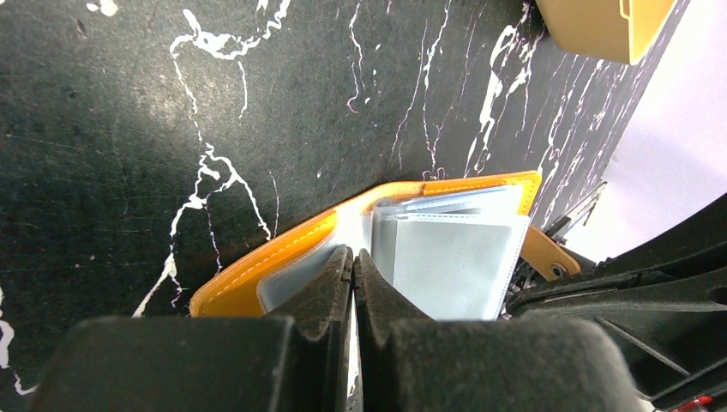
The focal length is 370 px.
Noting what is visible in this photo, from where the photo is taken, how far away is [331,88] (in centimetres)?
11.0

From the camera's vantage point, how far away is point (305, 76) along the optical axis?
10.1 cm

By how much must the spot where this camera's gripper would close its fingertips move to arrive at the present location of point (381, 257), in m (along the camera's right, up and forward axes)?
(0.012, -0.002, 0.002)

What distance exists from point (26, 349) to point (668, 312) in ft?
0.766

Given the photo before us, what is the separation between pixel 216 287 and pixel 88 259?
0.034 m

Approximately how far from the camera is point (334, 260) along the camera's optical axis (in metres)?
0.123

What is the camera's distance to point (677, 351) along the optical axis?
0.174m

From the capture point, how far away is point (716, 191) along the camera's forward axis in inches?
21.74

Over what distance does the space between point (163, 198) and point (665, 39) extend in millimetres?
647

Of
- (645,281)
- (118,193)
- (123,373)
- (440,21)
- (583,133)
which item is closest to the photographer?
(123,373)

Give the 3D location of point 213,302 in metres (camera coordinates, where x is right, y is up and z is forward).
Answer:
(-0.041, -0.027, 0.106)

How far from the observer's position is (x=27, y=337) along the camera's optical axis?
7.9 cm

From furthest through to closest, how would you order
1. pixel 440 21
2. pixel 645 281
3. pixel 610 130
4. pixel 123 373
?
pixel 610 130, pixel 645 281, pixel 440 21, pixel 123 373

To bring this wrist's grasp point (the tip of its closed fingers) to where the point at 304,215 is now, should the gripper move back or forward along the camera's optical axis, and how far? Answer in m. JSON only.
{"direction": "back", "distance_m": 0.023}

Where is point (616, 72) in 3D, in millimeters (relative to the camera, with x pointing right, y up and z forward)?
(264, 139, 371)

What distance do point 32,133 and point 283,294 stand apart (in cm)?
7.8

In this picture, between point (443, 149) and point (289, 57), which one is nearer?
point (289, 57)

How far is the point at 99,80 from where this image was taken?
0.225 ft

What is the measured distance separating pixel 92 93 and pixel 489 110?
6.92 inches

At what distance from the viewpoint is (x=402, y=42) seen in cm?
12.3

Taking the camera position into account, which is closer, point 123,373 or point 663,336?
point 123,373

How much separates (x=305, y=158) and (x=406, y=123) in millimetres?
50

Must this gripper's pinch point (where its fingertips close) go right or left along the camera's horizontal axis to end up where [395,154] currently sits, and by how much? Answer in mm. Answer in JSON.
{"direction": "right", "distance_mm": 18}

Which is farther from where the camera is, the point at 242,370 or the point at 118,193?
the point at 118,193

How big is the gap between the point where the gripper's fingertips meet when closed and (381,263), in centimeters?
1.4

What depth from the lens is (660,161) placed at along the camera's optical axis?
587mm

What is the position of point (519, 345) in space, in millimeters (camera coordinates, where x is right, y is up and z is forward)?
(14, -12, 32)
